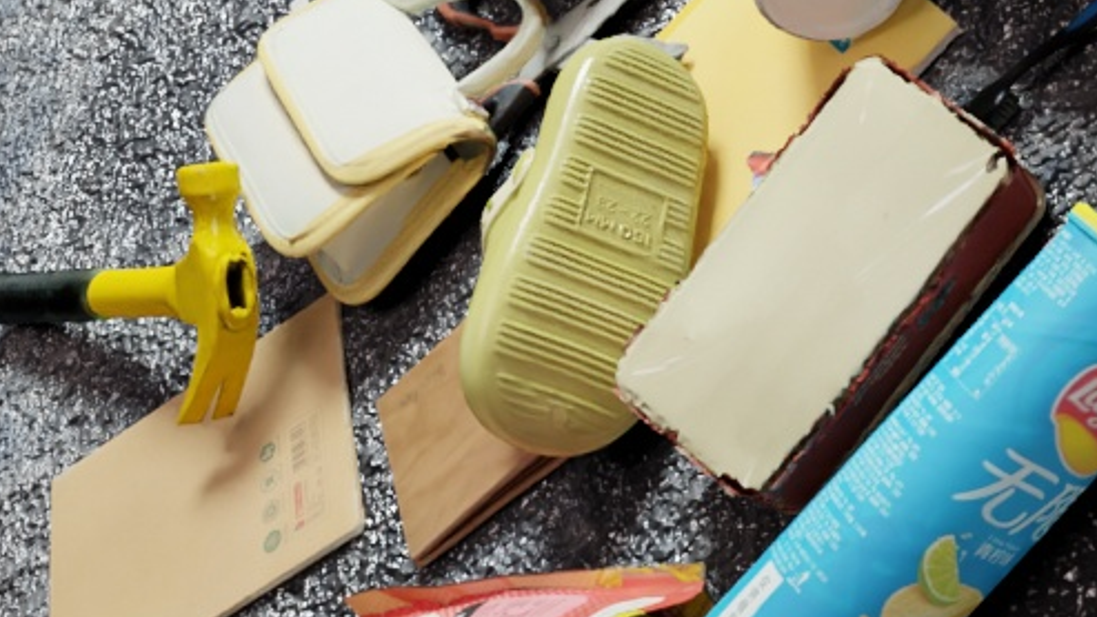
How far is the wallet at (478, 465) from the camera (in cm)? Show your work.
Opposite edges: (420, 566), (558, 458)
Real size ≈ 8.0 cm
Size in the image = √((558 − 420)² + (566 − 458)²) = 175 px
Focal length ≈ 2040 px
Distance = focal length × real size ÷ size in the image = 2040 × 8.0 ÷ 175 = 93.3 cm
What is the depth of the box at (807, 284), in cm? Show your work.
Opposite edges: (969, 116), (693, 462)
Real size ≈ 17.0 cm
Size in the image = √((969 − 693)² + (462 − 116)²) = 443 px
Distance = focal length × real size ÷ size in the image = 2040 × 17.0 ÷ 443 = 78.3 cm
